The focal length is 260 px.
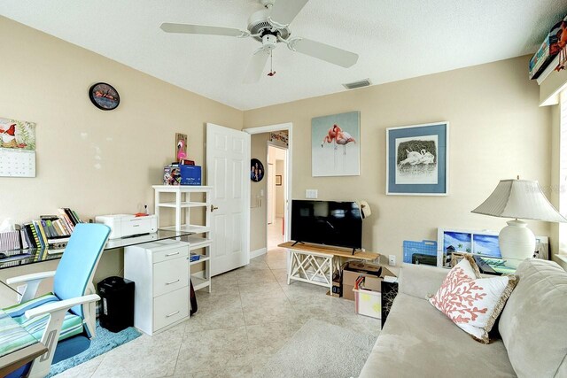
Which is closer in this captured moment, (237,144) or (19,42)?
(19,42)

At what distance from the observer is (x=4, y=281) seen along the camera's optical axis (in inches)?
77.3

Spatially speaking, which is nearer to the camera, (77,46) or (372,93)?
(77,46)

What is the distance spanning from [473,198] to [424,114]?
104 cm

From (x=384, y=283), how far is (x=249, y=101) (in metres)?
3.00

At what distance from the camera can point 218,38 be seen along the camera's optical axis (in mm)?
2244

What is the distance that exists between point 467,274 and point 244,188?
3.18m

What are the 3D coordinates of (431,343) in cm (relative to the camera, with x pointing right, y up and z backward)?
(76, -79, -135)

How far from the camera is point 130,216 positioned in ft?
8.21

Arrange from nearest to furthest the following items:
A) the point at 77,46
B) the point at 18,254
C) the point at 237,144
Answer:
1. the point at 18,254
2. the point at 77,46
3. the point at 237,144

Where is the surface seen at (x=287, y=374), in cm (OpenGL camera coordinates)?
(3, -125, -178)

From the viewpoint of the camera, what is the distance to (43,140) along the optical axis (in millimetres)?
2227

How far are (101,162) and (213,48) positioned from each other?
1.56 m

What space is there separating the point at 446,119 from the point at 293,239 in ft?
7.42

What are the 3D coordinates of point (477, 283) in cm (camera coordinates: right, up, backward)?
(113, -55, -154)

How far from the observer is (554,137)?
2309 millimetres

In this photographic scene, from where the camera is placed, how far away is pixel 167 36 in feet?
7.34

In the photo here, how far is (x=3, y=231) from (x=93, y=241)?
1037 mm

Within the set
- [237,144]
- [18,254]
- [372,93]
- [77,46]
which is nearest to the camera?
[18,254]

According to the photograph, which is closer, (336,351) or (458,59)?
(336,351)

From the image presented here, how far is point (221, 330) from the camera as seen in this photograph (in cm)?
233

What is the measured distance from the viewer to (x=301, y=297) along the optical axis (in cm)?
306

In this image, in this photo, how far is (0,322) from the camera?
1.08 meters
